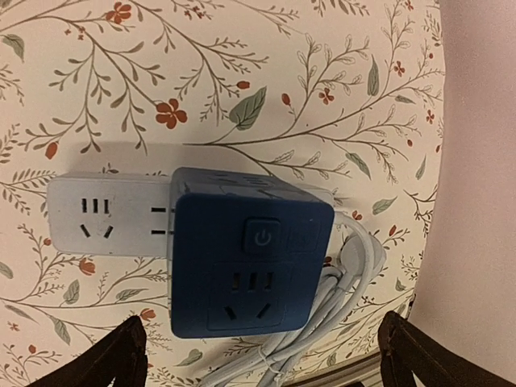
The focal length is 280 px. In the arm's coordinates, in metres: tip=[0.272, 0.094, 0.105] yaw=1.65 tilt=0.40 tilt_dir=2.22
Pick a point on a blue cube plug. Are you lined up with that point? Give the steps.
Blue cube plug: pixel (247, 247)
Spot straight below the gripper: (255, 321)
Offset right in the image: about -0.002 m
Offset up in the image: about 0.033 m
Image right, in the arm's axes = (cos(yaw), sin(yaw)) = (cos(1.65), sin(1.65)) = (-0.079, 0.997)
Image up, in the arm's axes = (-sin(yaw), cos(yaw)) = (-0.997, -0.079)
Move = offset right * image right + offset up * image up = -0.002 * (-0.079, 0.997) + 0.033 * (-0.997, -0.079) = (-0.033, -0.005) m
Goal = tip + move = (0.272, 0.094) + (-0.033, -0.005) = (0.239, 0.089) m
Length of the move = sqrt((-0.033)^2 + (-0.005)^2) = 0.033 m
Lined up (within 0.02 m)? 0.033 >= 0.02, so no
